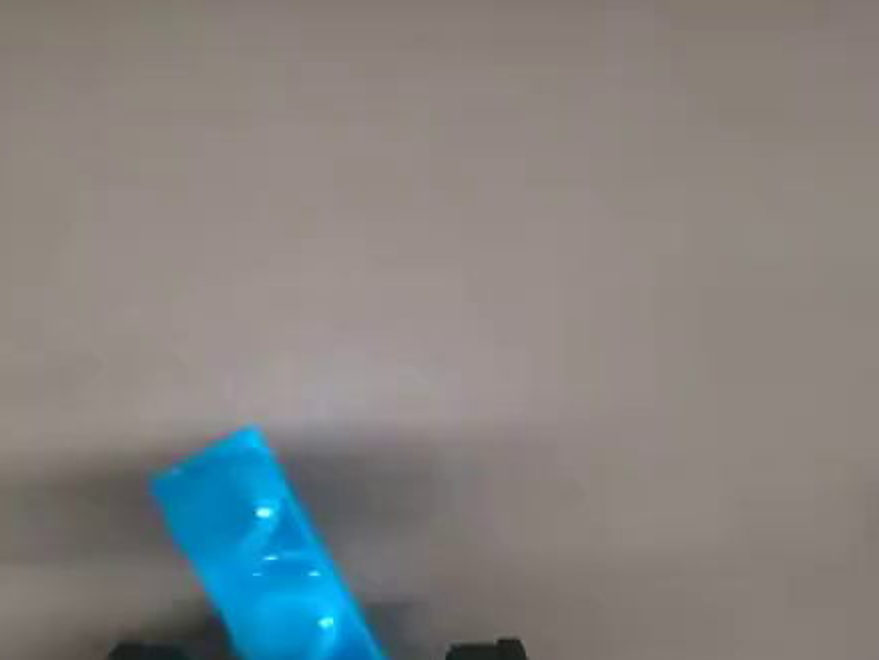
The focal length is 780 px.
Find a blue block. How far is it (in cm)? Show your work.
Pixel: (285, 610)
Edge pixels: (234, 648), (347, 584)
Span in pixels = sqrt((347 - 234)^2 + (648 - 584)^2) = 130 px
Actual span: about 3.2 cm
Distance = focal length * actual span / span in pixels = 780 * 3.2 / 130 = 19.2 cm
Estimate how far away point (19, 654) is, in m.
0.234
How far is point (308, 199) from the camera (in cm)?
24.7
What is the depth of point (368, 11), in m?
0.251
